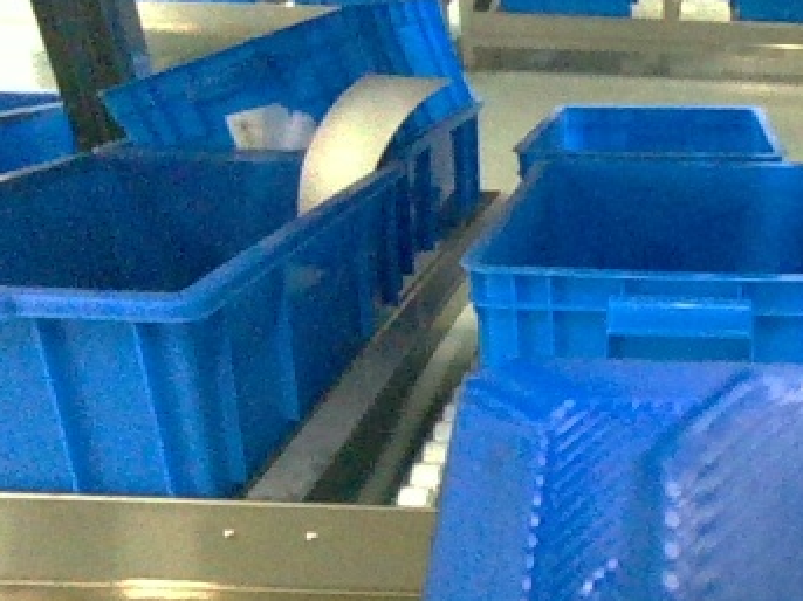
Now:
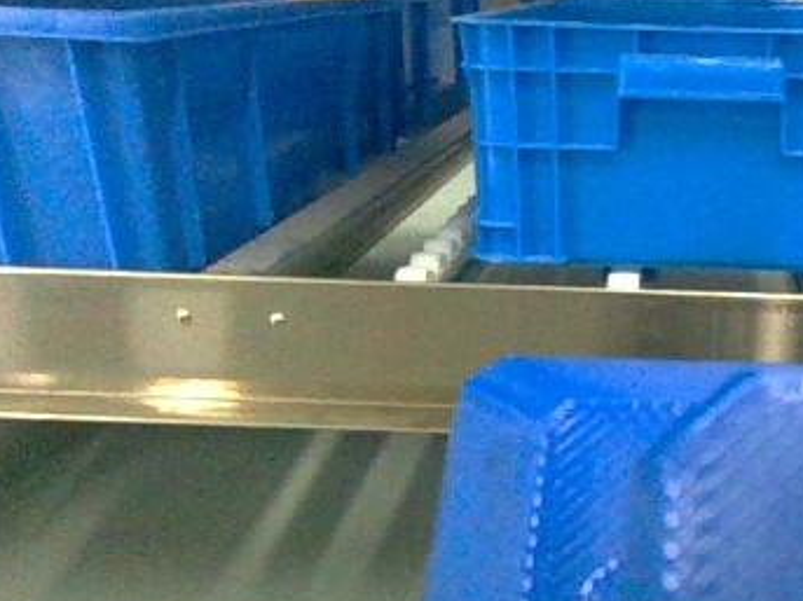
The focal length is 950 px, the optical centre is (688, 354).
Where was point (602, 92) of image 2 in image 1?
[593, 324]
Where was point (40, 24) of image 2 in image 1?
[110, 309]
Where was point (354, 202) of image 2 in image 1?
[371, 392]
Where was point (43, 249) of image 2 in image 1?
[107, 476]
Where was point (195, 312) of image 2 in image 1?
[240, 531]
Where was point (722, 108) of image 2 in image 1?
[699, 338]
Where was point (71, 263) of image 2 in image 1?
[132, 489]
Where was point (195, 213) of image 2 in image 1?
[237, 438]
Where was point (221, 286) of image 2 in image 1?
[263, 511]
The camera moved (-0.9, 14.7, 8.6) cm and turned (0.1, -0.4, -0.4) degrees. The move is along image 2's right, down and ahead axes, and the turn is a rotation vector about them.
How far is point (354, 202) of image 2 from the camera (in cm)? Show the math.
In image 1: (371, 392)
Lens distortion: small
With the camera's turn undone = (371, 392) rotated by (-0.1, 0.4, 0.4) degrees = (378, 391)
Parallax in y = 391 - 202 = 189 px
Pixels from centre = 391 - 354 = 37 px
Depth = (focal length * move down - pixels from centre * move ahead) / parallax = (950 * 14.7 - 37 * 8.6) / 189 = (13965 - 318.2) / 189 = 13646.8 / 189 = 72.2 cm
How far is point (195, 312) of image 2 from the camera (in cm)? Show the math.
In image 1: (240, 531)
Lens distortion: small
With the camera's turn undone = (240, 531) rotated by (-0.1, 0.4, 0.4) degrees = (247, 529)
Parallax in y = 529 - 312 = 217 px
Pixels from centre = 529 - 354 = 175 px
Depth = (focal length * move down - pixels from centre * move ahead) / parallax = (950 * 14.7 - 175 * 8.6) / 217 = (13965 - 1505) / 217 = 12460 / 217 = 57.4 cm
